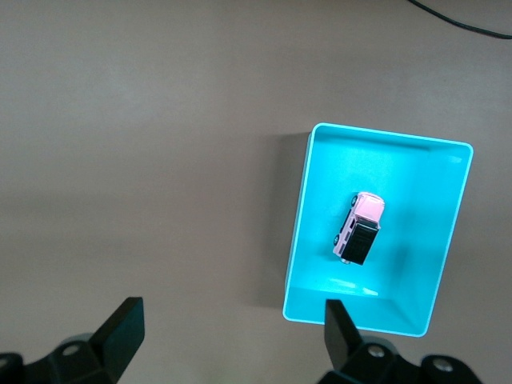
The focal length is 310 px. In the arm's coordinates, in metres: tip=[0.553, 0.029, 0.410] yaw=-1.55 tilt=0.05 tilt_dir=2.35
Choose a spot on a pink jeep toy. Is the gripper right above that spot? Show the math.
Pink jeep toy: at (358, 232)
Where the gripper would land: (257, 192)
Gap right in the image ~ 0.172 m
Gap up in the image ~ -0.064 m
Image right, in the arm's axes = (cos(yaw), sin(yaw)) = (cos(-1.55), sin(-1.55)) = (0.021, -1.000)
Image up, in the arm's axes = (-sin(yaw), cos(yaw)) = (1.000, 0.021)
Move = gap right * image right + gap up * image up = 0.172 * (0.021, -1.000) + (-0.064) * (1.000, 0.021) = (-0.060, -0.173) m
Target = tip + move = (0.553, 0.029) + (-0.060, -0.173) = (0.493, -0.144) m
Length of the move = sqrt((-0.060)**2 + (-0.173)**2) = 0.183 m
Lined up (within 0.02 m)? 0.183 >= 0.02, so no
